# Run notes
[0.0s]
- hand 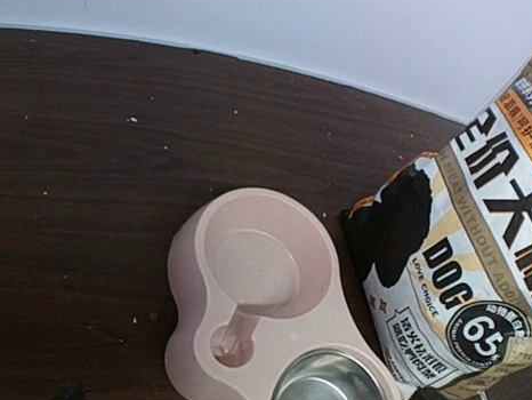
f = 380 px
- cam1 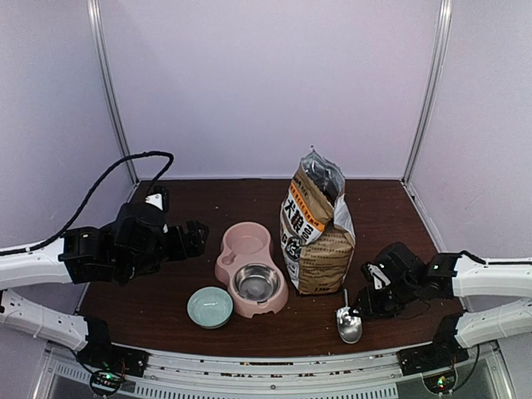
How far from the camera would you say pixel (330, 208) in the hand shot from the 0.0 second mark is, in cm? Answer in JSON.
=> {"result_cm": 46.7}
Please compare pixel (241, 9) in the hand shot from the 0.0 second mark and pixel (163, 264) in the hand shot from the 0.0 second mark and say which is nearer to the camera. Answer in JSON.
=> {"result": "pixel (163, 264) in the hand shot from the 0.0 second mark"}
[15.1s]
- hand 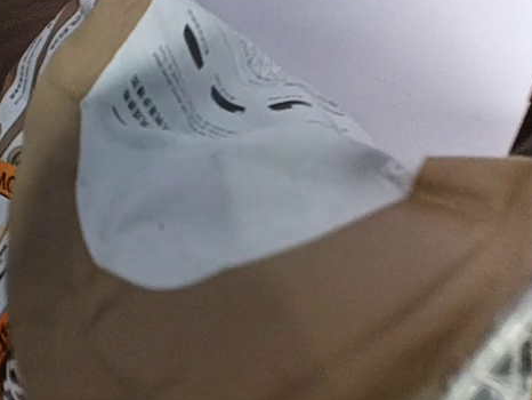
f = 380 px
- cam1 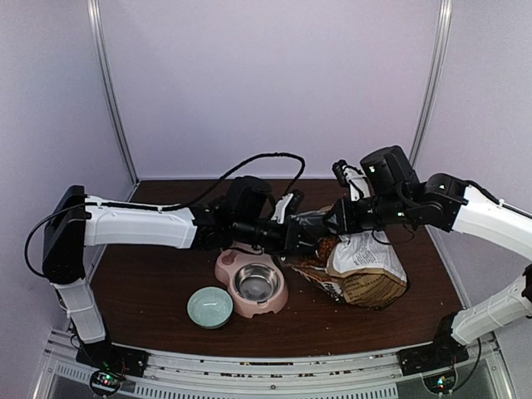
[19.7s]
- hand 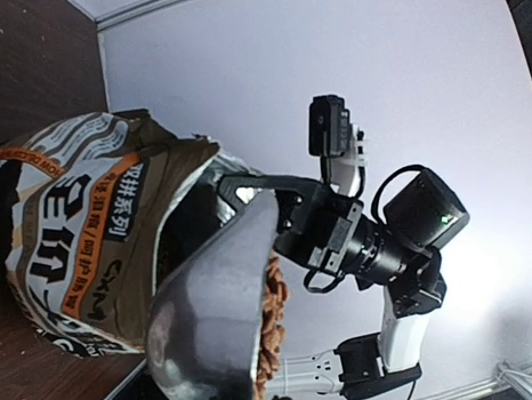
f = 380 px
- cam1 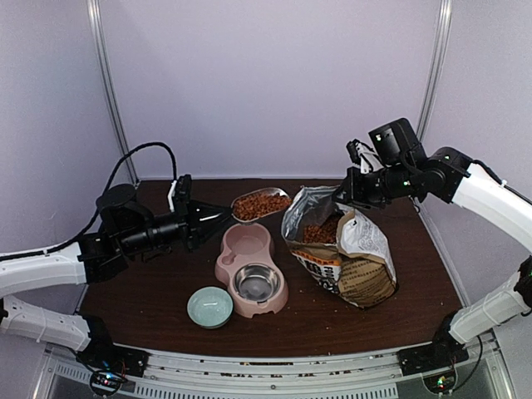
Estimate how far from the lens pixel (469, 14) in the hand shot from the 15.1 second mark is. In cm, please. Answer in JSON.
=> {"result_cm": 43.5}
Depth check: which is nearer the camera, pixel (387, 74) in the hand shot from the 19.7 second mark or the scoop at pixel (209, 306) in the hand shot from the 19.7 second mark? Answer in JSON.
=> {"result": "scoop at pixel (209, 306) in the hand shot from the 19.7 second mark"}
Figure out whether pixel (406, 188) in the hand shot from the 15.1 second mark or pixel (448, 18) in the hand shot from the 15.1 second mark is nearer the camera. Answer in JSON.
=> {"result": "pixel (406, 188) in the hand shot from the 15.1 second mark"}
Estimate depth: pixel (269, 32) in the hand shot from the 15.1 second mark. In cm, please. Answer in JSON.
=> {"result_cm": 54.5}
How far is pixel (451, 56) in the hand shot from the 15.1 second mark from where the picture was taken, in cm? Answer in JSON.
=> {"result_cm": 47.3}
